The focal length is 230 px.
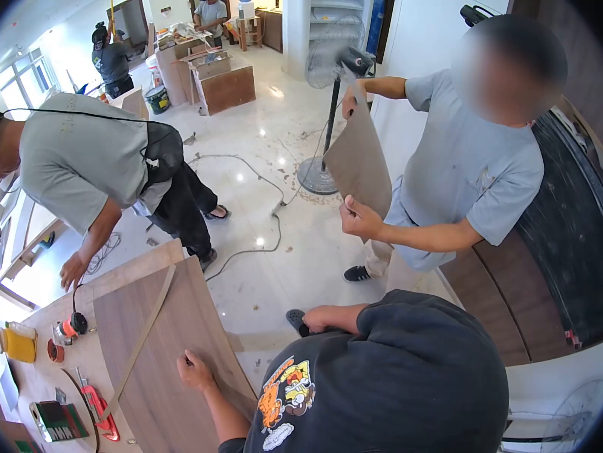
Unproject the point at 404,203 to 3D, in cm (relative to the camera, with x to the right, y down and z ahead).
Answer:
(34.4, -7.7, 72.1)

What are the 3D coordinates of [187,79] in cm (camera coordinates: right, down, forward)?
(-142.3, -185.2, 224.0)

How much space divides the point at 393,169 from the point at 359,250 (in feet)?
2.054

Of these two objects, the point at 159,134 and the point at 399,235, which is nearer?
the point at 399,235

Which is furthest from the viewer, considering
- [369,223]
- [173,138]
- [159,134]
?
[173,138]

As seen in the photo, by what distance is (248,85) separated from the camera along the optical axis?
7.773 feet

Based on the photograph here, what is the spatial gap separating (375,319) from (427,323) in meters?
0.162

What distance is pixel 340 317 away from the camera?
1.761 ft

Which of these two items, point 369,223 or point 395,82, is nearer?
point 369,223

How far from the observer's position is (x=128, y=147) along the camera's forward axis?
1.764 ft

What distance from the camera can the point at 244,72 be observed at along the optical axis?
217.0 centimetres

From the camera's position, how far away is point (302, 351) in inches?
15.07

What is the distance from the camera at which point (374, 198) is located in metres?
0.525

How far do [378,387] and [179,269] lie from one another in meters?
0.654

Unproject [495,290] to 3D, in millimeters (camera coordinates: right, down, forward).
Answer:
(1173, 379, 999)

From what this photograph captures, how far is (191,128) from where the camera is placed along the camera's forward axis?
2.229 metres

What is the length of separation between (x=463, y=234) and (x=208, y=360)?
0.731 metres

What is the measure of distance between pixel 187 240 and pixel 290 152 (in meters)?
1.357

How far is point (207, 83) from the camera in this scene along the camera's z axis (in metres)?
2.048

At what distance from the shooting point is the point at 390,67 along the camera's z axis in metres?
1.008

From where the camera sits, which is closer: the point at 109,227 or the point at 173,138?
the point at 109,227

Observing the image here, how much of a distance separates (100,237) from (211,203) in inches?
36.15

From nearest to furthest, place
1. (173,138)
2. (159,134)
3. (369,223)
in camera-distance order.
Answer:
(369,223), (159,134), (173,138)
